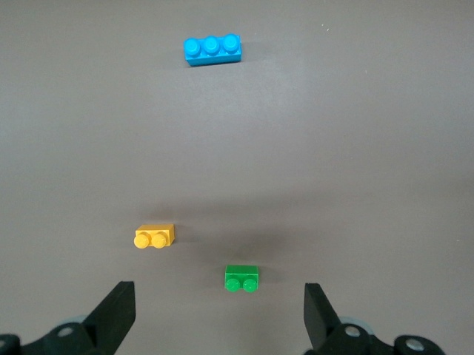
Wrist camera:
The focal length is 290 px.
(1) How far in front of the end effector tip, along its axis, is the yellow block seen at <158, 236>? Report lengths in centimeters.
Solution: 34.5
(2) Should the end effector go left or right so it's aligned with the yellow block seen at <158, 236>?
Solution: left
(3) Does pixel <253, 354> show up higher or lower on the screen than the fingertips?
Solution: lower
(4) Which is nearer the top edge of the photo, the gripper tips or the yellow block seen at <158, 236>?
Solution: the yellow block seen at <158, 236>
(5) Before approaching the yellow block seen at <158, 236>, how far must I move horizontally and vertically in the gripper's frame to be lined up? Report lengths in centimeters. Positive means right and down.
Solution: -13.5, 6.8
